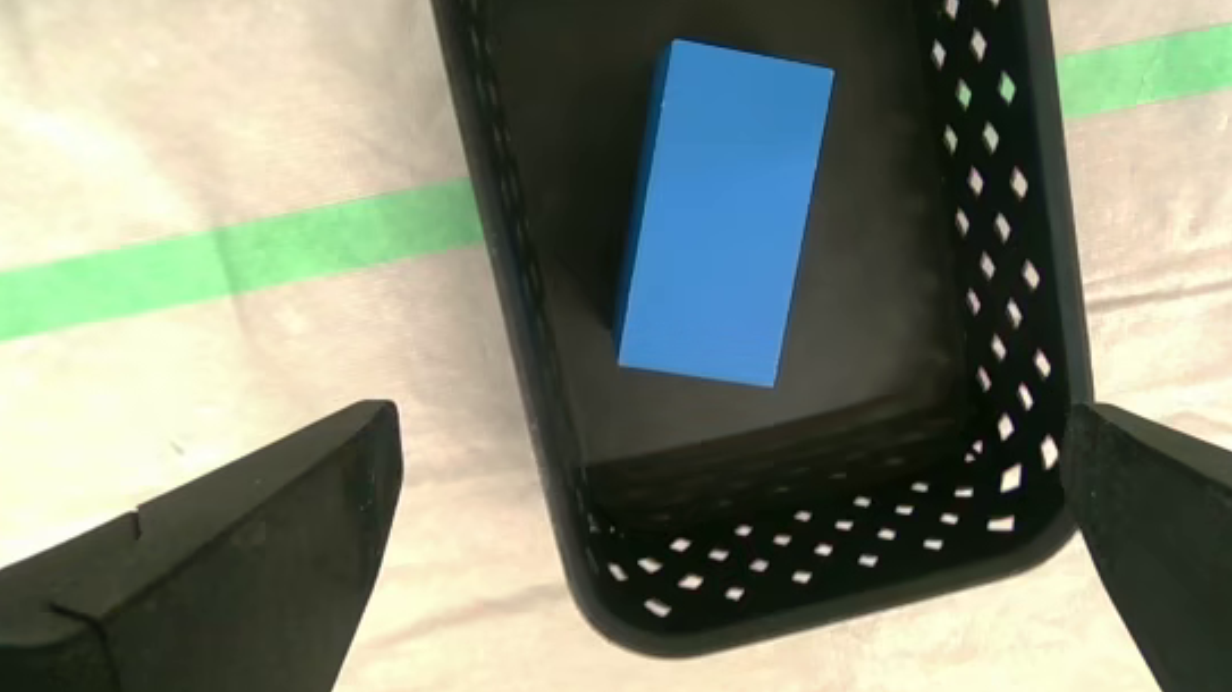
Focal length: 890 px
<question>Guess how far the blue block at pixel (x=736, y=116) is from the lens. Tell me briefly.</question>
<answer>About 0.213m.</answer>
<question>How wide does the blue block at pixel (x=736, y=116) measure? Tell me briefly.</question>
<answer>0.042m wide.</answer>
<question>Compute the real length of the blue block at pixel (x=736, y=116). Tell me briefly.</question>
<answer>About 0.079m, I think.</answer>
